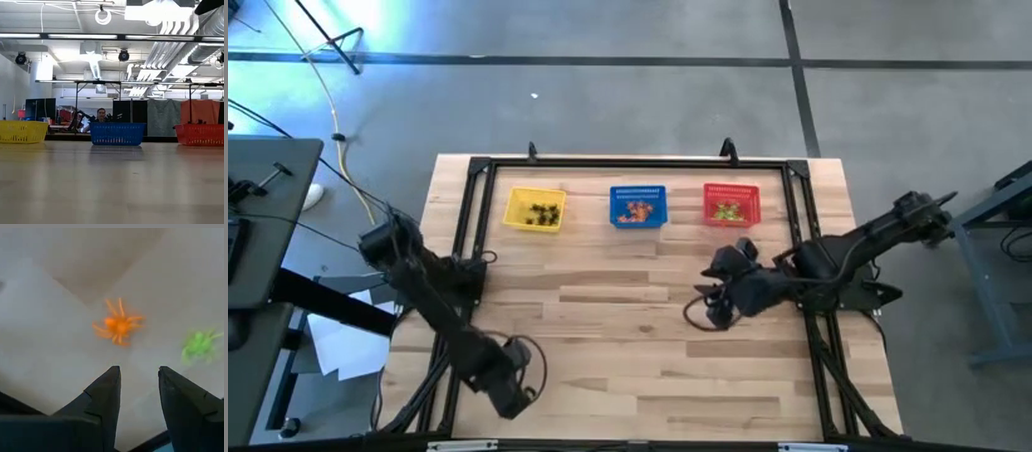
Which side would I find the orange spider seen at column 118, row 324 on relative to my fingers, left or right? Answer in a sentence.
Aligning the TCP with the orange spider seen at column 118, row 324 requires a shift to the left.
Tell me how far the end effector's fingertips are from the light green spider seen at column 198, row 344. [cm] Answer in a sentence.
The Euclidean distance from the gripper fingertips to the light green spider seen at column 198, row 344 is 6.1 cm.
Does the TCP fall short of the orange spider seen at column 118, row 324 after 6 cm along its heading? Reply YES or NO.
NO
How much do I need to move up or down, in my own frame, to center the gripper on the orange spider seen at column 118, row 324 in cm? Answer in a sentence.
Viewed through the wrist-mounted camera, the orange spider seen at column 118, row 324 is displaced vertically from the gripper's boresight by 2.0 cm up.
